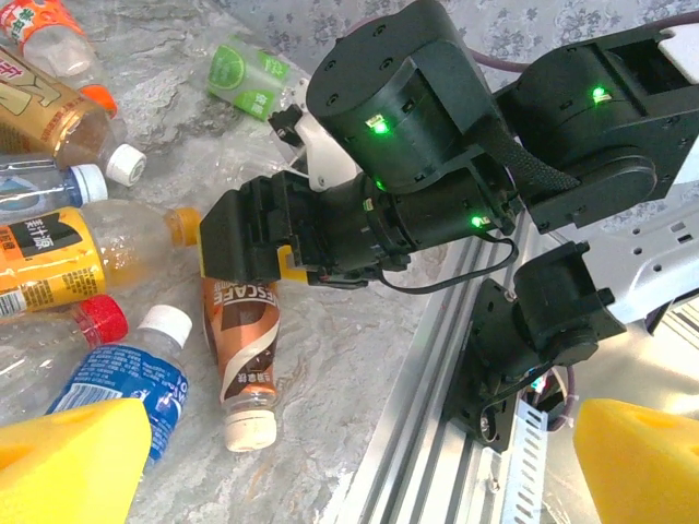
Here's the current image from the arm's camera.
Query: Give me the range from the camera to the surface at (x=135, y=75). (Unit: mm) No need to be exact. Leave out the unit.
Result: 449
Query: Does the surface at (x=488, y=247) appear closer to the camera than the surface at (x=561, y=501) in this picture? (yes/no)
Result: No.
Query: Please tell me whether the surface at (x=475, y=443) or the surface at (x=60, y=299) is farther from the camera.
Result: surface at (x=475, y=443)
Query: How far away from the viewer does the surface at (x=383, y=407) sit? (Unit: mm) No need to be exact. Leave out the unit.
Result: 364
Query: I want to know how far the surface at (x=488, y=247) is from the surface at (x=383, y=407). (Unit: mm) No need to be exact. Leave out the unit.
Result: 300
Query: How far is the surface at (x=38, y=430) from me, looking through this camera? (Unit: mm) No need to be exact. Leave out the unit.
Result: 74
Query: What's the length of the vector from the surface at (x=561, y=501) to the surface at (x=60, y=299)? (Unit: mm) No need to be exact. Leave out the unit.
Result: 446
